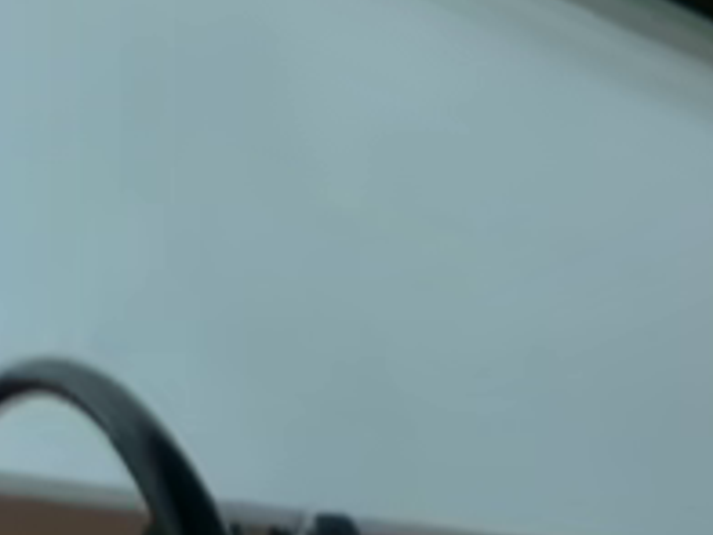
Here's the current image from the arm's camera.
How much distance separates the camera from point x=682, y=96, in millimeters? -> Depth: 633 mm.
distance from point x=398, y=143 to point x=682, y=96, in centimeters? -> Roughly 16.2 cm.
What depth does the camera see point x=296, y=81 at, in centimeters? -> Roughly 53.5 cm.
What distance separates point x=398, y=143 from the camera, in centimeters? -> I'd say 58.1 cm.
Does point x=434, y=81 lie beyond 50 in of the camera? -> no
